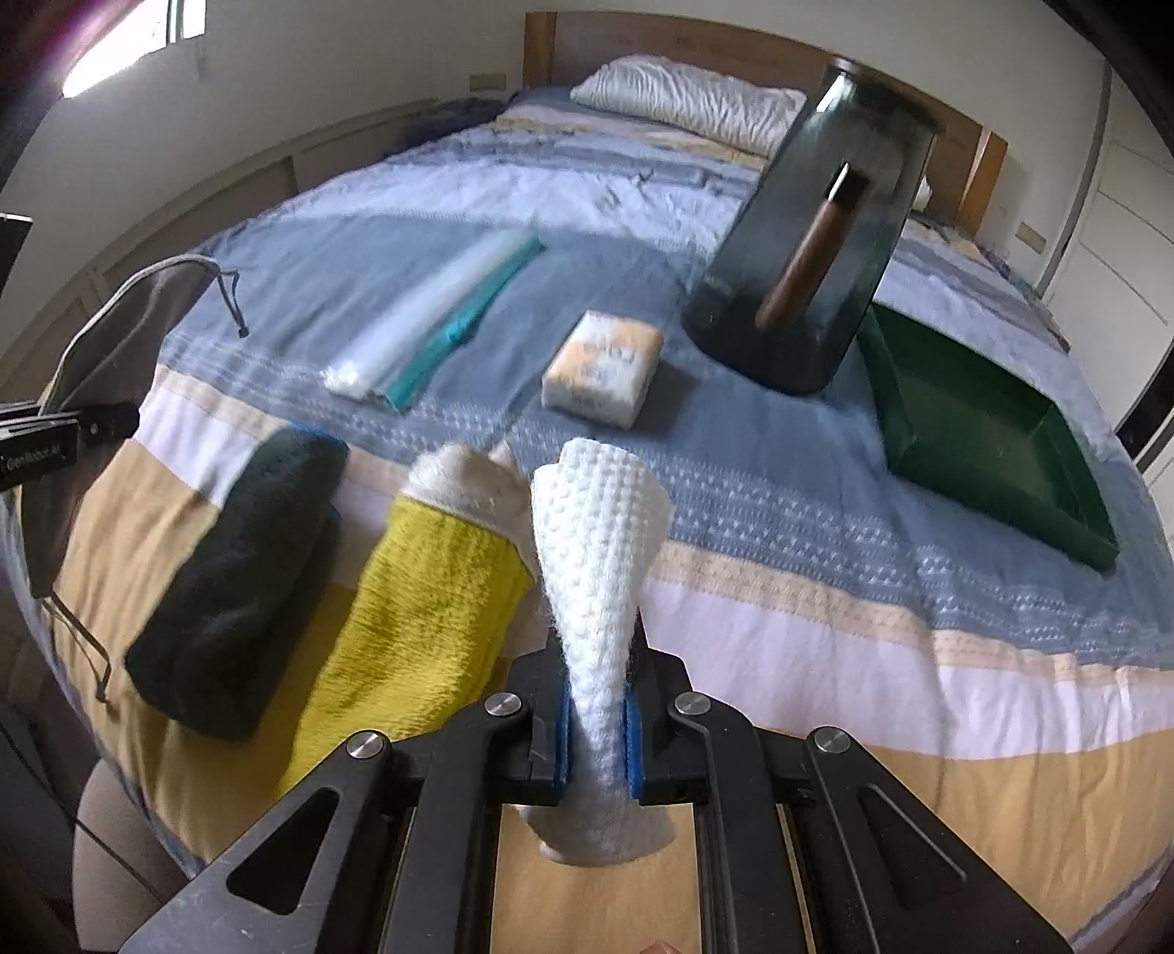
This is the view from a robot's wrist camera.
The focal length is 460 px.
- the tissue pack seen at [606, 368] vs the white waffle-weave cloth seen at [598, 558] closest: the white waffle-weave cloth
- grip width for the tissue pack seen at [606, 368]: 6 centimeters
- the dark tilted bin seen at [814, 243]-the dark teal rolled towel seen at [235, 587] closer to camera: the dark teal rolled towel
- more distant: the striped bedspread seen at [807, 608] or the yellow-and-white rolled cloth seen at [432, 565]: the striped bedspread
